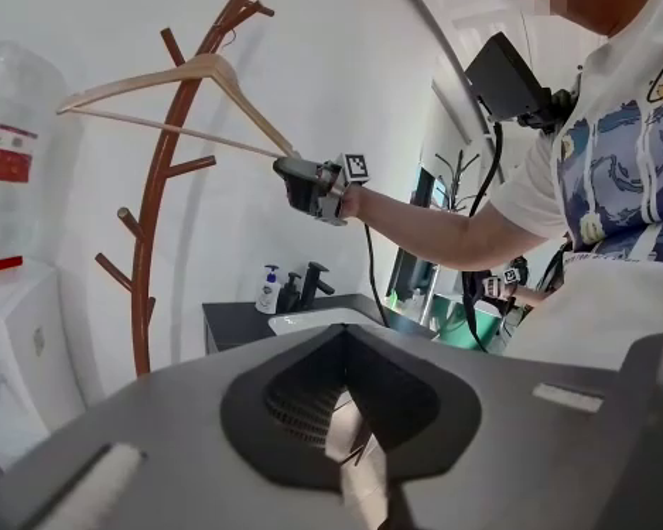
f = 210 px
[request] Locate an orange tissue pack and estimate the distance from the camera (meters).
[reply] I don't see any orange tissue pack in this image.
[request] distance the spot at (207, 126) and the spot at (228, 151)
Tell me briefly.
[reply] Somewhere around 0.099 m.
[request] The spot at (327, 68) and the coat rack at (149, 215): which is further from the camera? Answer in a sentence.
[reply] I'd go with the spot at (327, 68).
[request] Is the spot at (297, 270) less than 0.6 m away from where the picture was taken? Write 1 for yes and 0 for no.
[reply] 0
